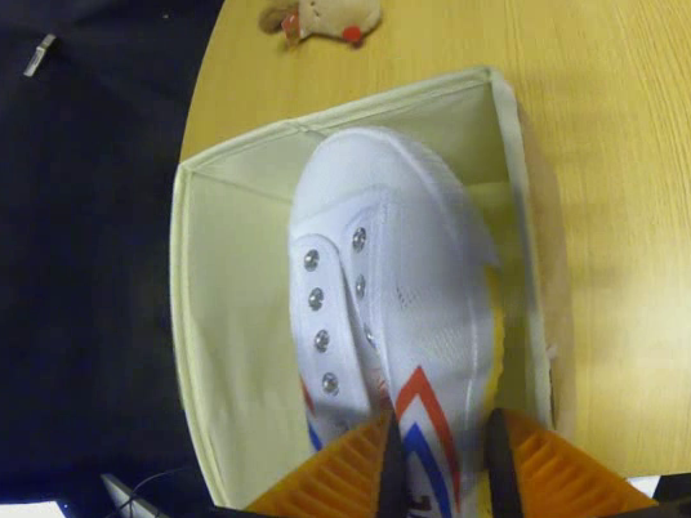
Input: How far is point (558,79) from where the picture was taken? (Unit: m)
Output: 0.281
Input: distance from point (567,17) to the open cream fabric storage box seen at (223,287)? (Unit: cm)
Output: 37.3
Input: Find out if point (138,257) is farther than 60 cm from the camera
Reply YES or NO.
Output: YES.
